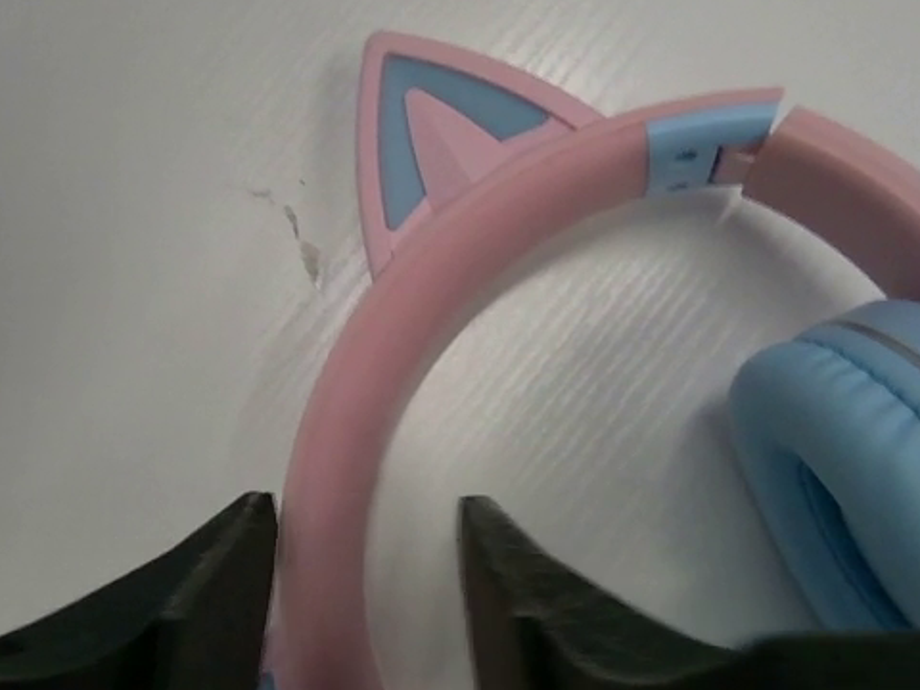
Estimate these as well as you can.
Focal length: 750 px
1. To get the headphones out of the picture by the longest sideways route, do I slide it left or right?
Left
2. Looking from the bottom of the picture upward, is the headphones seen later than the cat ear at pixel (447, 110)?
No
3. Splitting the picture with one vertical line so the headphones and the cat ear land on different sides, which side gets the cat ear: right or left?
Left
